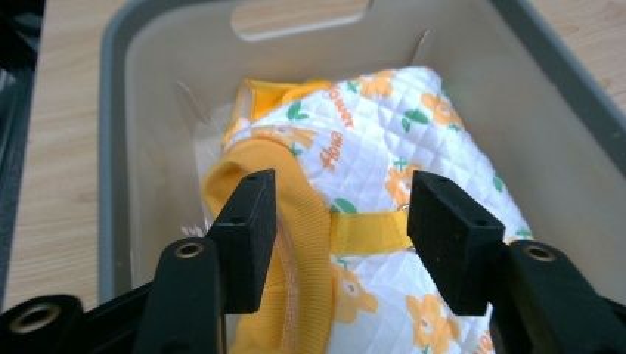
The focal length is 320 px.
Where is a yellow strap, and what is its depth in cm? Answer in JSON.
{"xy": [369, 230], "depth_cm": 15.2}
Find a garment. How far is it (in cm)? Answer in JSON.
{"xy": [369, 148], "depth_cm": 17.6}
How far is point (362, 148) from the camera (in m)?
0.172
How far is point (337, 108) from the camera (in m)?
0.181
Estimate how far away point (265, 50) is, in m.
0.194
